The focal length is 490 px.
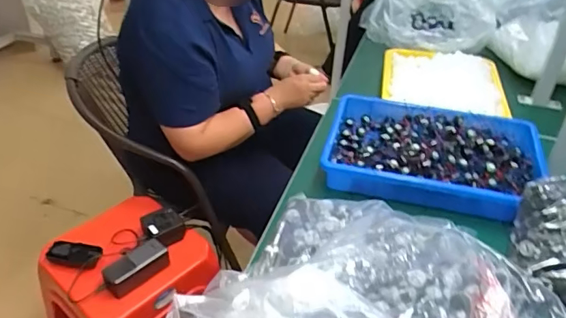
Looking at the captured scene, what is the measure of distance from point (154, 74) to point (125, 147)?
19.1cm

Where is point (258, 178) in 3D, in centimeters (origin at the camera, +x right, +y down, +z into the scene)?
(-6.0, 4.7, 119.1)

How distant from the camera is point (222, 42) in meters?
1.12

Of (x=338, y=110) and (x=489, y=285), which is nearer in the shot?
(x=489, y=285)

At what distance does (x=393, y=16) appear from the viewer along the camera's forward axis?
1391 mm

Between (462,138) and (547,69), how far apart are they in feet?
1.24

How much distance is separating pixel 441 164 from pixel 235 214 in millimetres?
596

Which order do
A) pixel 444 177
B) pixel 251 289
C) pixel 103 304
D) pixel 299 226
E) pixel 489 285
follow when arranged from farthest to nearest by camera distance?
pixel 103 304 > pixel 444 177 > pixel 299 226 > pixel 489 285 > pixel 251 289

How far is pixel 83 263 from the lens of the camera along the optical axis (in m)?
1.04

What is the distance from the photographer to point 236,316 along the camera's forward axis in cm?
46.9

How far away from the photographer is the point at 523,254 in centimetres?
67.7

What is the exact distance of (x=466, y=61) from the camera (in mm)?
1249

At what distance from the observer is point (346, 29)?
280.1 centimetres

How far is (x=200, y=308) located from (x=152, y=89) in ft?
2.73

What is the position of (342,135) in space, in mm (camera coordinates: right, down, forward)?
(117, -46, 965)

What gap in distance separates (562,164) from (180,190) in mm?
845

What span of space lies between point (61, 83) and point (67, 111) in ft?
0.59

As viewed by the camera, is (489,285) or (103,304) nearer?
(489,285)

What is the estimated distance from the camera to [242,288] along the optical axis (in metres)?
0.48

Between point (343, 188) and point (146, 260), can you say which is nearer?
point (343, 188)

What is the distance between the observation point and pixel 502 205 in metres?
0.77

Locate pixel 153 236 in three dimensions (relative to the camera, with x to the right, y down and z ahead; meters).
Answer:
(-0.285, 0.170, 1.075)

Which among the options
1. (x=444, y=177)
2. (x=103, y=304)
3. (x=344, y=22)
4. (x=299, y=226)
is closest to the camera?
(x=299, y=226)
